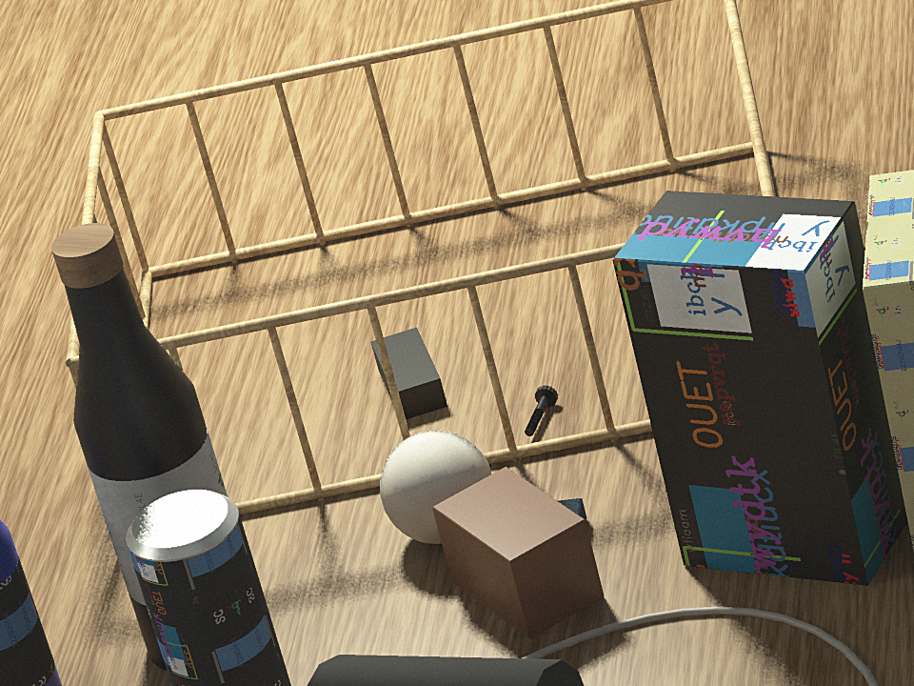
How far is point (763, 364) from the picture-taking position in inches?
70.68

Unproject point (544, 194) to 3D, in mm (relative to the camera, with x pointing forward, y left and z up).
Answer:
(2227, -50, 84)

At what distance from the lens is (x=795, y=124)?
223.9 centimetres

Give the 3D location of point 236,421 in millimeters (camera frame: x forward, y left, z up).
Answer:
(2097, 118, -42)

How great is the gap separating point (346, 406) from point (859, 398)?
0.36 m

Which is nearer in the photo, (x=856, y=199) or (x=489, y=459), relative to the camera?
(x=489, y=459)

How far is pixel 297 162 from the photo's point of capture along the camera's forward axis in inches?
87.15

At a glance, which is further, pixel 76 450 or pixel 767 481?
pixel 76 450

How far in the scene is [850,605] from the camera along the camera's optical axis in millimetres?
1834

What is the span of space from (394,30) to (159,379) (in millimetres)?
663

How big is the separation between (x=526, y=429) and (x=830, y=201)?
273mm

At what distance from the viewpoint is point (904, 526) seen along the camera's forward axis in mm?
1876

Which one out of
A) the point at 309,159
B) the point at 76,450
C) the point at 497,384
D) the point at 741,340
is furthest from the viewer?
the point at 309,159

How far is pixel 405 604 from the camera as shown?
191.6cm

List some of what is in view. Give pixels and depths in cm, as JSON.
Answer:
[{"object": "box", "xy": [764, 384], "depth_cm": 180.2}]

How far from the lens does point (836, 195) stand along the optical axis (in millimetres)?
2160

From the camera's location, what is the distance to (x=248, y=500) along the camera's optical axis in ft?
6.61

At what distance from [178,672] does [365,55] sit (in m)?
0.50
